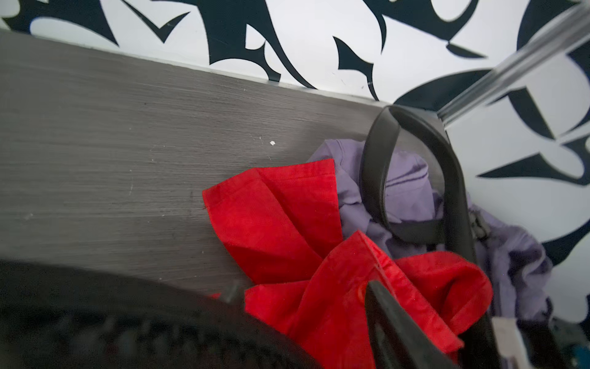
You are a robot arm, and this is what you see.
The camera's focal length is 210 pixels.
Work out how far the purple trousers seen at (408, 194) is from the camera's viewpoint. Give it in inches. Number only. 12
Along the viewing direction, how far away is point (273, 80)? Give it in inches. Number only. 15
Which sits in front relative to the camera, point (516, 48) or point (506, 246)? point (506, 246)
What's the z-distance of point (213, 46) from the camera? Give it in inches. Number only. 12
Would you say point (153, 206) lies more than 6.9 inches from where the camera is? Yes.
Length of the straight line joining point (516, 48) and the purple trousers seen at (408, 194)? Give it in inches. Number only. 13
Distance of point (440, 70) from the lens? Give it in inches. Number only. 16
